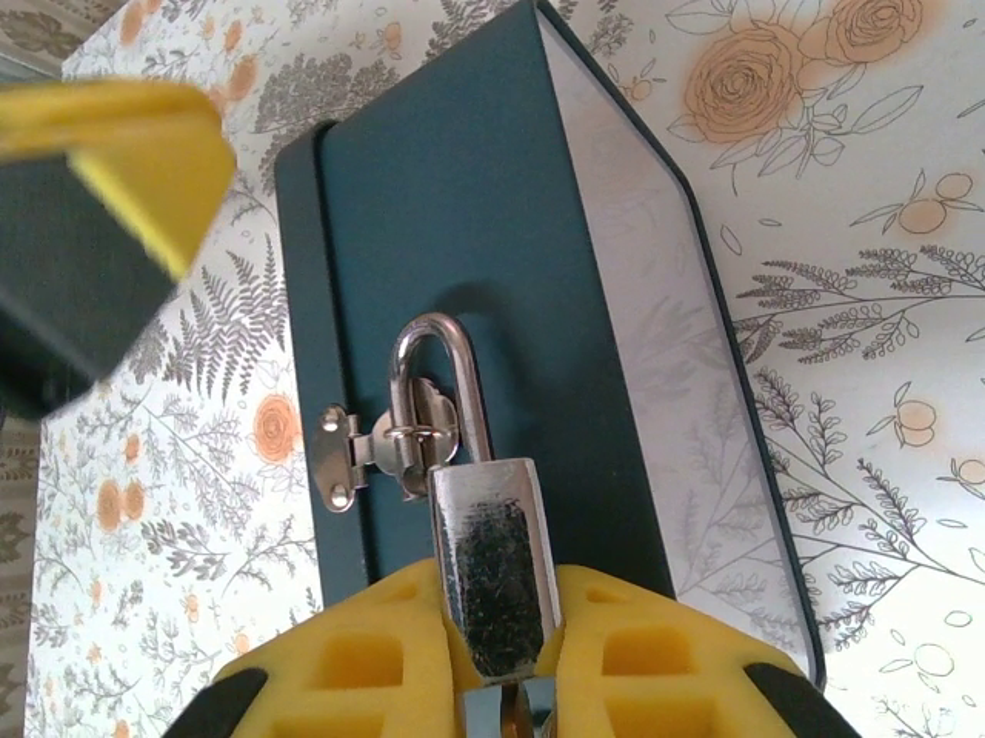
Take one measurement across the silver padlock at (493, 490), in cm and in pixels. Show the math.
True span ≈ 1.4 cm
Opposite edges: (431, 510), (535, 478)
Apparent span = √((535 − 431)² + (510 − 478)²) = 109 px
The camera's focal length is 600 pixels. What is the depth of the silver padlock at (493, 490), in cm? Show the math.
Depth = focal length × true span ÷ apparent span = 600 × 1.4 ÷ 109 = 7.7 cm
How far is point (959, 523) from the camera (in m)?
0.169
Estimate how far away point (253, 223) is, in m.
0.381
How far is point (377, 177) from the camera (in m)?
0.131
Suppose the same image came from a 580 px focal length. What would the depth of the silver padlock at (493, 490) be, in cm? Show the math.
Depth = focal length × true span ÷ apparent span = 580 × 1.4 ÷ 109 = 7.4 cm
